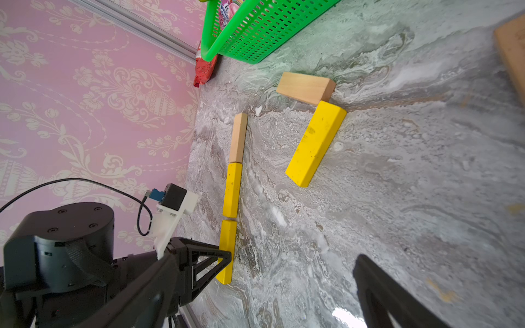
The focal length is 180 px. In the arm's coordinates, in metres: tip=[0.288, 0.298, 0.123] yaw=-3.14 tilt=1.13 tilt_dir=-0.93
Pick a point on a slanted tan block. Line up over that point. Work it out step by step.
Slanted tan block: at (305, 88)
Spot straight below the gripper: (364, 254)
Error right in the picture ≈ -0.031 m
Error up in the picture ≈ 0.173 m
Picture right, in the arm's axes = (cos(yaw), sin(yaw)) = (cos(-3.14), sin(-3.14)) = (-1.000, -0.002)
Picture up, in the arm's axes = (-sin(yaw), cos(yaw)) = (0.002, -1.000)
Move = error right × picture right + error up × picture up = -0.031 × (-1.000, -0.002) + 0.173 × (0.002, -1.000) = (0.031, -0.173) m
Goal = tip + move = (0.288, 0.298) + (0.031, -0.173) = (0.319, 0.125) m
Length of the move = √(0.031² + (-0.173)²) = 0.176 m
Already lined up (within 0.02 m)? 0.176 ≥ 0.02, so no
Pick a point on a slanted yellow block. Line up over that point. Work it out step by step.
Slanted yellow block: at (315, 143)
Spot straight below the gripper: (364, 254)
Error right in the picture ≈ -0.026 m
Error up in the picture ≈ 0.103 m
Picture right, in the arm's axes = (cos(yaw), sin(yaw)) = (cos(-3.14), sin(-3.14)) = (-1.000, -0.002)
Picture up, in the arm's axes = (-sin(yaw), cos(yaw)) = (0.002, -1.000)
Move = error right × picture right + error up × picture up = -0.026 × (-1.000, -0.002) + 0.103 × (0.002, -1.000) = (0.026, -0.103) m
Goal = tip + move = (0.288, 0.298) + (0.026, -0.103) = (0.314, 0.195) m
Length of the move = √(0.026² + (-0.103)²) = 0.106 m
Already lined up (within 0.02 m)? 0.106 ≥ 0.02, so no
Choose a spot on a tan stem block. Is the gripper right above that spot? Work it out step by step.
Tan stem block: at (238, 138)
Spot straight below the gripper: (364, 254)
Error right in the picture ≈ -0.191 m
Error up in the picture ≈ 0.170 m
Picture right, in the arm's axes = (cos(yaw), sin(yaw)) = (cos(-3.14), sin(-3.14)) = (-1.000, -0.002)
Picture up, in the arm's axes = (-sin(yaw), cos(yaw)) = (0.002, -1.000)
Move = error right × picture right + error up × picture up = -0.191 × (-1.000, -0.002) + 0.170 × (0.002, -1.000) = (0.191, -0.170) m
Goal = tip + move = (0.288, 0.298) + (0.191, -0.170) = (0.479, 0.128) m
Length of the move = √(0.191² + (-0.170)²) = 0.256 m
Lined up (within 0.02 m)? 0.256 ≥ 0.02, so no
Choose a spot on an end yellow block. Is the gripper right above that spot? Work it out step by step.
End yellow block: at (228, 236)
Spot straight below the gripper: (364, 254)
Error right in the picture ≈ -0.218 m
Error up in the picture ≈ 0.009 m
Picture right, in the arm's axes = (cos(yaw), sin(yaw)) = (cos(-3.14), sin(-3.14)) = (-1.000, -0.002)
Picture up, in the arm's axes = (-sin(yaw), cos(yaw)) = (0.002, -1.000)
Move = error right × picture right + error up × picture up = -0.218 × (-1.000, -0.002) + 0.009 × (0.002, -1.000) = (0.218, -0.009) m
Goal = tip + move = (0.288, 0.298) + (0.218, -0.009) = (0.506, 0.289) m
Length of the move = √(0.218² + (-0.009)²) = 0.218 m
Lined up (within 0.02 m)? 0.218 ≥ 0.02, so no
